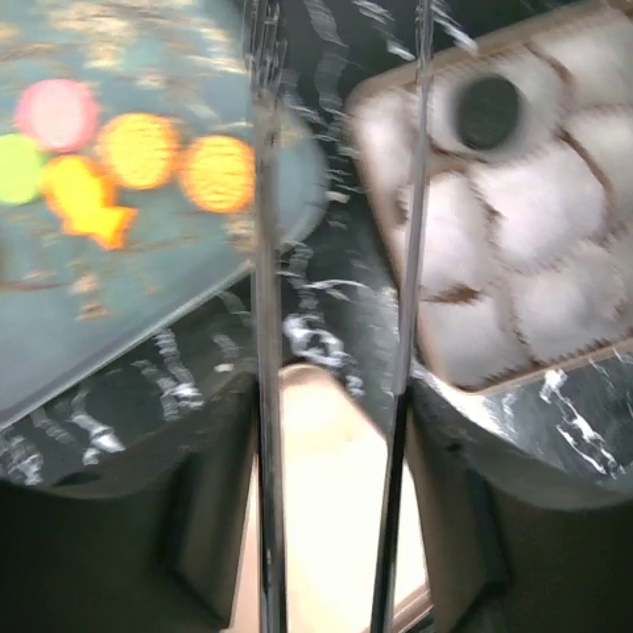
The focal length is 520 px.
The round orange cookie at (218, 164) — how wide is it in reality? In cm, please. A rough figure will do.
5 centimetres.
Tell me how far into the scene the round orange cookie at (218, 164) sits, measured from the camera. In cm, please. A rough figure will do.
32 centimetres.
